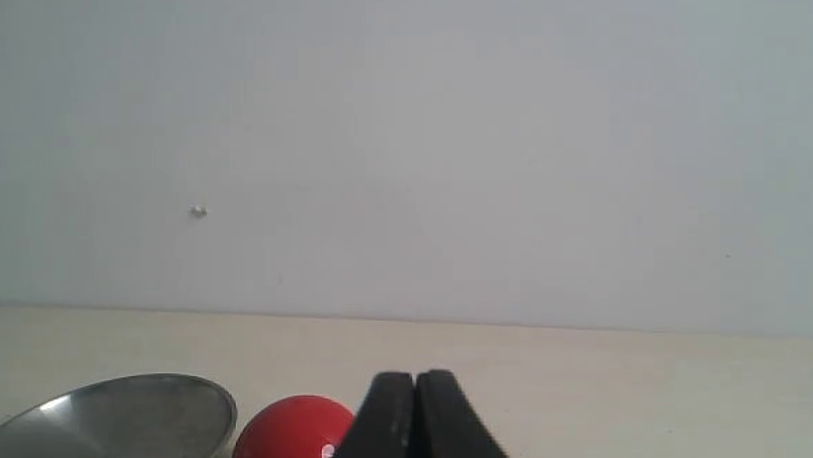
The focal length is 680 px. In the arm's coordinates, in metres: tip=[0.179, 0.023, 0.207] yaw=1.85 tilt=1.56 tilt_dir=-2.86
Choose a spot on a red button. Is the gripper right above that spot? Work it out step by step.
Red button: pixel (287, 448)
Where the gripper would land: below the picture
Error right in the picture ≈ -0.091 m
Error up in the picture ≈ 0.262 m
Picture right, in the arm's axes = (cos(yaw), sin(yaw)) = (cos(1.85), sin(1.85)) = (-0.276, 0.961)
Picture up, in the arm's axes = (-sin(yaw), cos(yaw)) = (-0.961, -0.276)
Move = error right × picture right + error up × picture up = -0.091 × (-0.276, 0.961) + 0.262 × (-0.961, -0.276) = (-0.227, -0.160) m
Goal = tip + move = (0.179, 0.023) + (-0.227, -0.160) = (-0.048, -0.137) m
Length of the move = √((-0.227)² + (-0.160)²) = 0.278 m
Lined up (within 0.02 m)? 0.278 ≥ 0.02, so no
